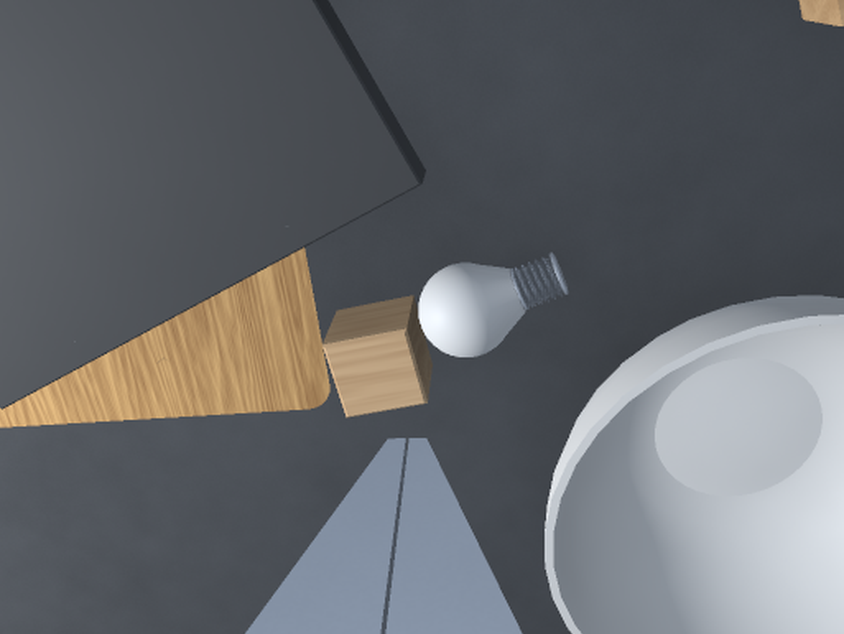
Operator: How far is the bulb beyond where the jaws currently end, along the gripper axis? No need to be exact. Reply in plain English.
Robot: Estimated 12 cm.
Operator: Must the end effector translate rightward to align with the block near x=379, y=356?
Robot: No
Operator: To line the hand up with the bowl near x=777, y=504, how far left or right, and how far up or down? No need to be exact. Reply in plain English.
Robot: Go 15 cm to the right and 12 cm down.
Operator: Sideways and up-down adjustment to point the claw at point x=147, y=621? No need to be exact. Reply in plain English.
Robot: Move 15 cm to the left and 21 cm down to align with point x=147, y=621.
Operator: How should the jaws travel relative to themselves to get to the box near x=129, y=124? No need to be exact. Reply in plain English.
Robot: 10 cm to the left, 4 cm up and 13 cm forward in the gripper frame.
